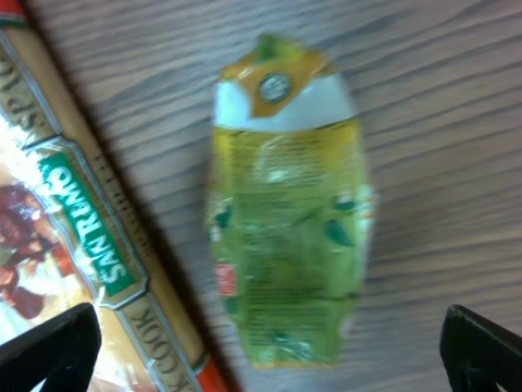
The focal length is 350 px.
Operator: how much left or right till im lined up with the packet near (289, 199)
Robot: right: 0.8 centimeters
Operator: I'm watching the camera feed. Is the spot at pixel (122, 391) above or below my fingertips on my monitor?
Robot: below
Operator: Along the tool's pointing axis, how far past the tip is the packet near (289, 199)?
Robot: 5.5 centimeters
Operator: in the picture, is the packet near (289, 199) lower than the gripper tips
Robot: no
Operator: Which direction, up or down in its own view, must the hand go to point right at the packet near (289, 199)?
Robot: up
